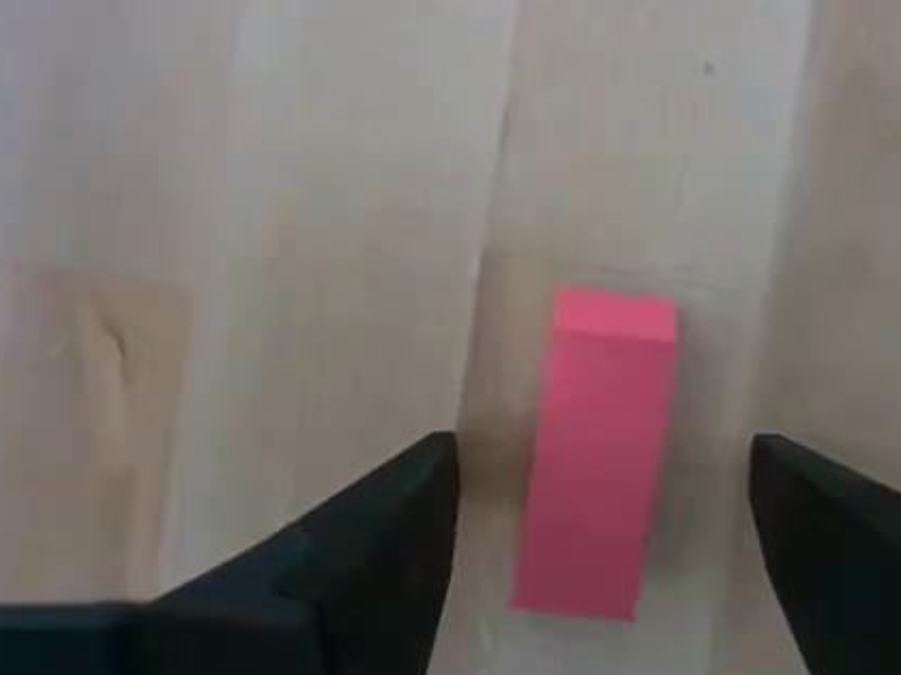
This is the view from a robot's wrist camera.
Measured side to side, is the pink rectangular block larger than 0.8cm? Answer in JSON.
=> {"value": true}
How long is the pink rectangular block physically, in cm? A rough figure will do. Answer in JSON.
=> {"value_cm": 5}
